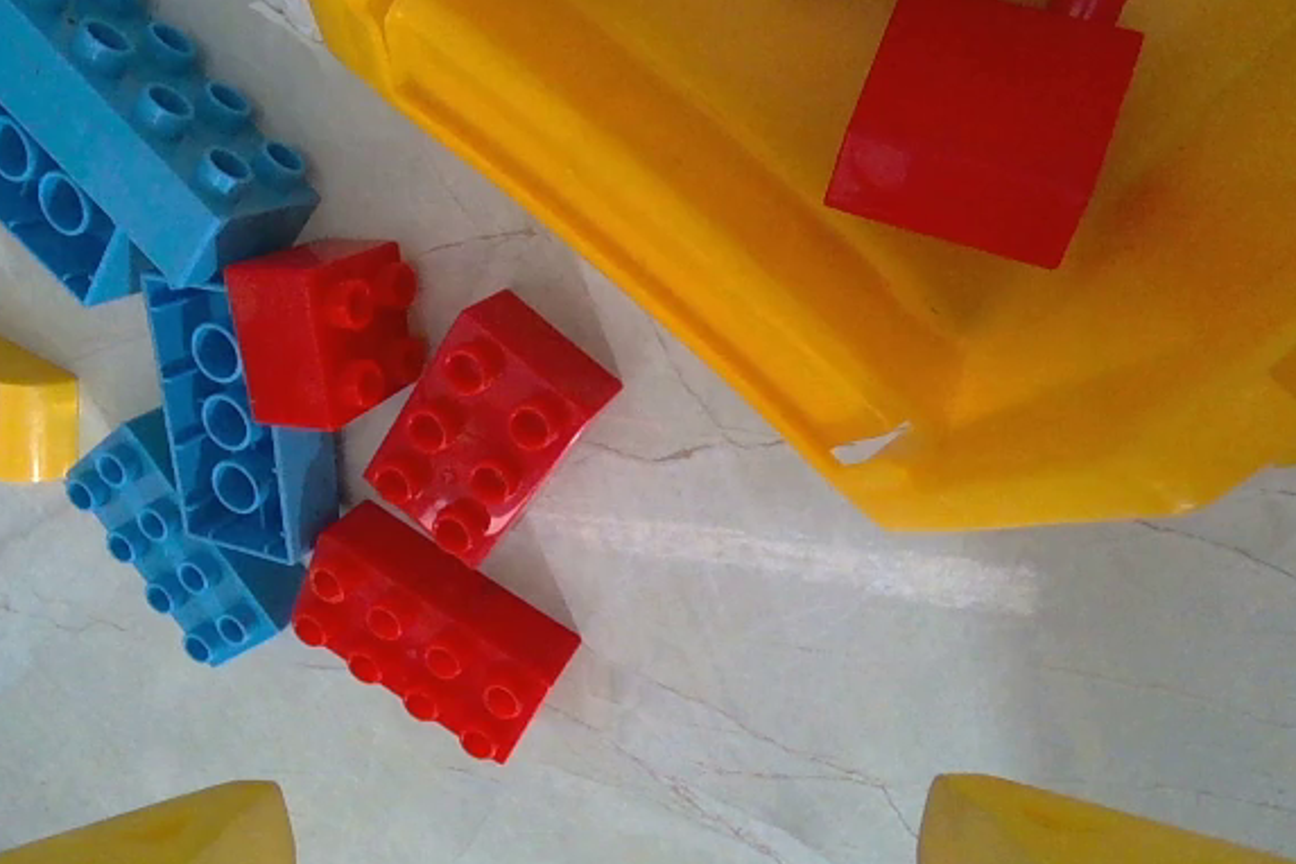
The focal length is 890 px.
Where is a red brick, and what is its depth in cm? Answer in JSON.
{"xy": [985, 111], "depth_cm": 11.4}
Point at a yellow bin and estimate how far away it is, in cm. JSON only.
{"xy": [623, 193], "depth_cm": 12.2}
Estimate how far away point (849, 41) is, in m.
0.138
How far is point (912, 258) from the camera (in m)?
0.145
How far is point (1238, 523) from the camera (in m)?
0.151
